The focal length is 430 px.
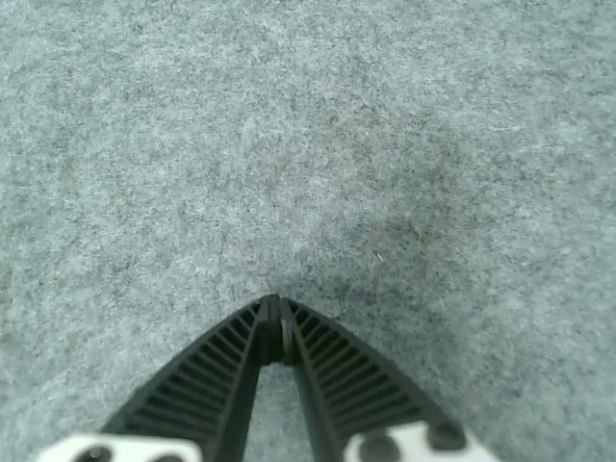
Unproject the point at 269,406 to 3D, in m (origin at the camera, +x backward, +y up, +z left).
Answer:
(-0.151, -0.061, 0.013)

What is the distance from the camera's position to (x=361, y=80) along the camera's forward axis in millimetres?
197

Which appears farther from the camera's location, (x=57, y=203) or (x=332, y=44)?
(x=332, y=44)

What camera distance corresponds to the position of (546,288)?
166 millimetres

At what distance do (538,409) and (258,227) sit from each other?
0.121 m

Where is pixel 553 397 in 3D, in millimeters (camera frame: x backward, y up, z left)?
(-153, -58, -87)

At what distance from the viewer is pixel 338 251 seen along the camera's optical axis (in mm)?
170

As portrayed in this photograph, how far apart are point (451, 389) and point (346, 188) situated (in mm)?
85

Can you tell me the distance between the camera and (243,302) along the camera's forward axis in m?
0.164

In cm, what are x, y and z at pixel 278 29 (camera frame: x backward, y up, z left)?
(-20.7, 9.6, 1.3)

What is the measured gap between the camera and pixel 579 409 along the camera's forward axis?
152 mm

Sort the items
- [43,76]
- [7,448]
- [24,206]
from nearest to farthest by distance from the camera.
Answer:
[7,448] → [24,206] → [43,76]

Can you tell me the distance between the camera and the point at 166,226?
6.83 inches

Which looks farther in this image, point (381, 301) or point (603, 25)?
point (603, 25)

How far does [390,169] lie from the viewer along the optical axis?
18.3cm

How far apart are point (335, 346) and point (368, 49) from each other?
15.1 cm

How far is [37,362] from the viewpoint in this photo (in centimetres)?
15.6

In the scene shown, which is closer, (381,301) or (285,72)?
(381,301)

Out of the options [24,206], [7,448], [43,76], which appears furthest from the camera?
[43,76]

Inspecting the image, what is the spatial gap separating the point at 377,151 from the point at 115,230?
0.112 meters

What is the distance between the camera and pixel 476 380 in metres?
0.155

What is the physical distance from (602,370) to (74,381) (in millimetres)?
188

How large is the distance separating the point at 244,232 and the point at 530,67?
5.93 inches
